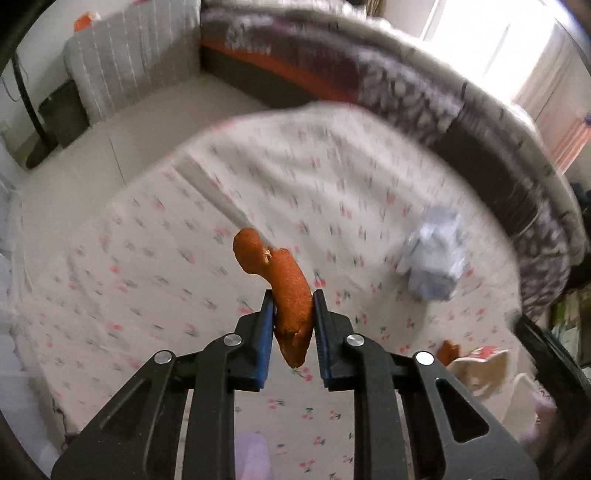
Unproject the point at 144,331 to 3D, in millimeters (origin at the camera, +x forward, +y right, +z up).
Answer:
(170, -144, -86)

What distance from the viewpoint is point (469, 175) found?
35.8 centimetres

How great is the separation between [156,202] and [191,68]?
42.90 inches

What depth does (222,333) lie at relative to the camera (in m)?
0.186

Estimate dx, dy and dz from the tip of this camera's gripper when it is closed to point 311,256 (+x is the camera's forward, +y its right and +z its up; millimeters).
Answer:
(101, 16, 20)

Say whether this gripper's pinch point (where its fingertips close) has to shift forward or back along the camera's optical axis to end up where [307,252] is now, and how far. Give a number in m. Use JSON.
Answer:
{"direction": "forward", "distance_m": 0.102}

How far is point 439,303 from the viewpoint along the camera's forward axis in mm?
230

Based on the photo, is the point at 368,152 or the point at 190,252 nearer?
the point at 190,252

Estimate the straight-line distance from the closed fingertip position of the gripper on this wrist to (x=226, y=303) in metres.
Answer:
0.096

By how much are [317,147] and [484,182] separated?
35.9 cm

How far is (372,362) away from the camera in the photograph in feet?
0.212

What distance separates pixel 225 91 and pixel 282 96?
0.360 metres

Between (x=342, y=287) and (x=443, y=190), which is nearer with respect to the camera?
(x=342, y=287)

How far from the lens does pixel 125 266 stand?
192 mm

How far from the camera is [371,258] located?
243 mm

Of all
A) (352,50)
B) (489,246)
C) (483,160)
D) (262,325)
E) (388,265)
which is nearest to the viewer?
(262,325)

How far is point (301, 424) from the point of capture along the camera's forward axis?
0.516ft

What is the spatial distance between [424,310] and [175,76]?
1.308 meters

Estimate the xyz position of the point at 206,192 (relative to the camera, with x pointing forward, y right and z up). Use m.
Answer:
(0.246, -0.103, 0.058)

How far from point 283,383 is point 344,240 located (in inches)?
6.28

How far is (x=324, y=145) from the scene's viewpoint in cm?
31.1

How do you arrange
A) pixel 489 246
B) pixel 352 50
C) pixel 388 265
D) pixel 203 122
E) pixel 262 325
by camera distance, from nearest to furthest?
pixel 262 325
pixel 388 265
pixel 489 246
pixel 352 50
pixel 203 122

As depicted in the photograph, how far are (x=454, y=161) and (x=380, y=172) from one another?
0.772ft

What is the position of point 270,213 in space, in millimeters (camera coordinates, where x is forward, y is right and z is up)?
(245, -27, 31)

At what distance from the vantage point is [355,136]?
1.090 ft

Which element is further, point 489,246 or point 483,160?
point 483,160

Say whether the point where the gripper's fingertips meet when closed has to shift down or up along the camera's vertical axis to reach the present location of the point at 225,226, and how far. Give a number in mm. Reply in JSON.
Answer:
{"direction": "up", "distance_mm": 51}
